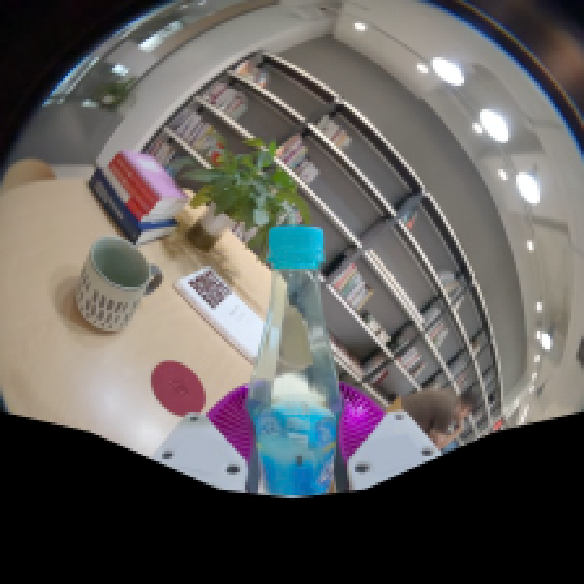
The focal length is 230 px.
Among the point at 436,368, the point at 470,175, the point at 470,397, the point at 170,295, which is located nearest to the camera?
the point at 170,295

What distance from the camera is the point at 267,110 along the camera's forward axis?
1.65 meters

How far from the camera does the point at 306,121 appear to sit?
57.13 inches

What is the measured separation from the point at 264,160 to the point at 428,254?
6.901ft

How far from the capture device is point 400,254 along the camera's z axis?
6.711ft

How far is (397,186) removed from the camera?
1.85 meters

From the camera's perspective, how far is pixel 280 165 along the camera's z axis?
5.348 feet

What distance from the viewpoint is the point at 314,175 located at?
1.77 metres

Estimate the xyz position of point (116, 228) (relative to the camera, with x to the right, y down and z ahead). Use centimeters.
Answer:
(-37.1, -13.2, 35.4)

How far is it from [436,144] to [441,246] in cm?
114.9

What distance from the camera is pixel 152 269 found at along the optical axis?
10.99 inches

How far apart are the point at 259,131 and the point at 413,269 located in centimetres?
202.7

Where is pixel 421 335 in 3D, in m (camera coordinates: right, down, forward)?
(1.275, 0.436, 1.986)

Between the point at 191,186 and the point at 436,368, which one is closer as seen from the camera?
the point at 191,186

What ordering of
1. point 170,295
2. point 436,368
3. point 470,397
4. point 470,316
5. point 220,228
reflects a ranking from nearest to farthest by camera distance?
point 170,295
point 220,228
point 470,397
point 470,316
point 436,368

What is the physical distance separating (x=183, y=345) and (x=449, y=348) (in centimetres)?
311.7

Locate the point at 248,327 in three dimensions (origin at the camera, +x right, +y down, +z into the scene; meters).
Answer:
(-0.101, 0.083, 0.516)

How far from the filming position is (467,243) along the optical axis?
1.98 metres

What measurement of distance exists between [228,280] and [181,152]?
198.8 cm

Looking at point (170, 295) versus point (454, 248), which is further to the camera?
point (454, 248)

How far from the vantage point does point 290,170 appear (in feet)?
5.39

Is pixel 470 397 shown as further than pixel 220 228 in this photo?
Yes

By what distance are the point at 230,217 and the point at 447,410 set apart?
1723 mm
